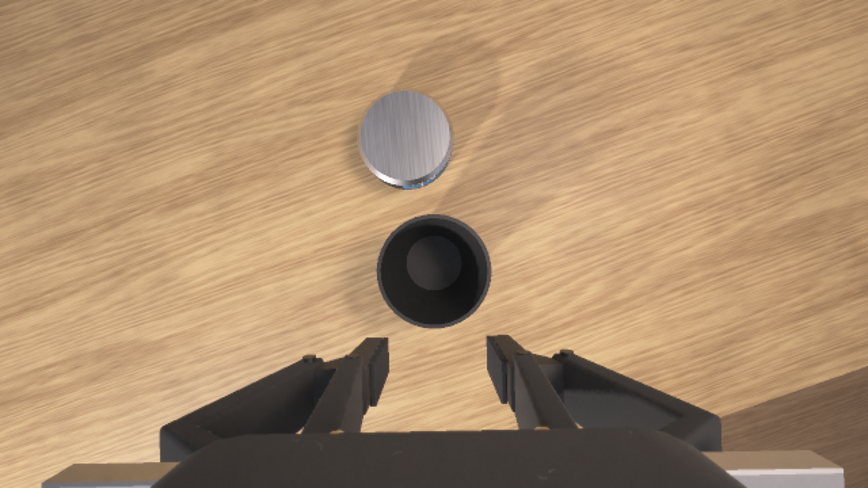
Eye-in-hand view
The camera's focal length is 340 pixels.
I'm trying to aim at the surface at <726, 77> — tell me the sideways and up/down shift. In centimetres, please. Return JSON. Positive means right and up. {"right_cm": 27.8, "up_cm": 21.1}
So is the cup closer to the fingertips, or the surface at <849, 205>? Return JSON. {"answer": "cup"}
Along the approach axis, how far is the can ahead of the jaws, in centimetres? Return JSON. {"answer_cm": 14.2}
